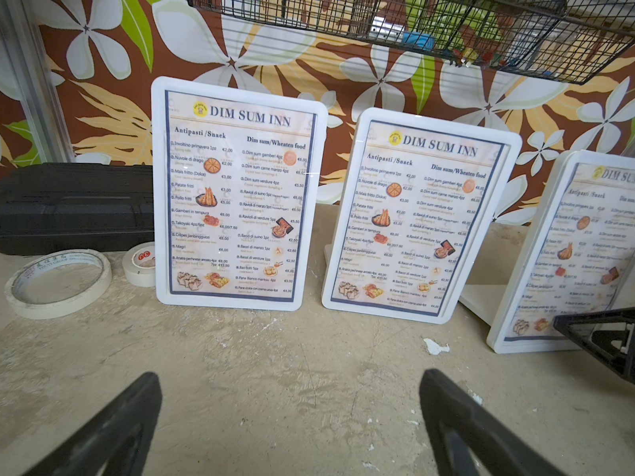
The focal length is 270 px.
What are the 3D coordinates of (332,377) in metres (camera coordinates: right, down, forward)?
(0.013, 0.131, 0.272)

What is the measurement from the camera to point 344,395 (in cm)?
26.1

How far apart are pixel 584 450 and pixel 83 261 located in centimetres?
56.6

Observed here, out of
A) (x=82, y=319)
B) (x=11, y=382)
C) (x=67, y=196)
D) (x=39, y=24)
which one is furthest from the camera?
(x=39, y=24)

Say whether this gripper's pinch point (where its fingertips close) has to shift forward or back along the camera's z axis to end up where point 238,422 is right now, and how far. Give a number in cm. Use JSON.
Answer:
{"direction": "forward", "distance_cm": 12.5}

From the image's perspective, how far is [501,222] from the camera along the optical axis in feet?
2.419

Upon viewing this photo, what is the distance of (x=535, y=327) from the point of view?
0.343 meters

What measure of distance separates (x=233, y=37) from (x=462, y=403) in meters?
0.538

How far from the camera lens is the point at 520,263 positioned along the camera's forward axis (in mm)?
312

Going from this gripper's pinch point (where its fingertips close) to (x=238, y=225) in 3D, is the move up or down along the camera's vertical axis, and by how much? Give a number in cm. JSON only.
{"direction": "up", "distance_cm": 6.2}

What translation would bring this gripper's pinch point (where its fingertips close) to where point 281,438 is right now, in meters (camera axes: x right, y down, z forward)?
(-0.021, 0.106, 0.124)

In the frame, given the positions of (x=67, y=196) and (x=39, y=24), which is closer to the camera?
(x=67, y=196)

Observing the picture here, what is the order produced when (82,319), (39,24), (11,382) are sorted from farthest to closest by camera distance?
(39,24)
(82,319)
(11,382)

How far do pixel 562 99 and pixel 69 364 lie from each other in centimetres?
88.1

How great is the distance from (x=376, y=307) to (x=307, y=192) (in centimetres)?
16.5

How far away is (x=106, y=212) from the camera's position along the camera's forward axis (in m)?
0.303

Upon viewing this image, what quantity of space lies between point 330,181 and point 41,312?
50.8 cm

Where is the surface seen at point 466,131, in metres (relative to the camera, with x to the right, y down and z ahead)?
(0.146, -0.100, 0.280)

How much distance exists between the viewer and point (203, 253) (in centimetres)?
28.0

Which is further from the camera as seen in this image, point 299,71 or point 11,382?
point 299,71

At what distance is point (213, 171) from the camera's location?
0.846 feet

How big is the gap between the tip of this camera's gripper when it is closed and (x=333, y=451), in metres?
0.172

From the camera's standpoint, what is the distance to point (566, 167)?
0.894 feet

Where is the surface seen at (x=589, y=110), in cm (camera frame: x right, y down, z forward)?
(55.7, -24.9, 60.4)

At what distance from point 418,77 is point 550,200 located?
1.118 ft

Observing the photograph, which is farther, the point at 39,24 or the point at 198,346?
the point at 39,24

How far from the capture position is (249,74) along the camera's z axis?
18.38 inches
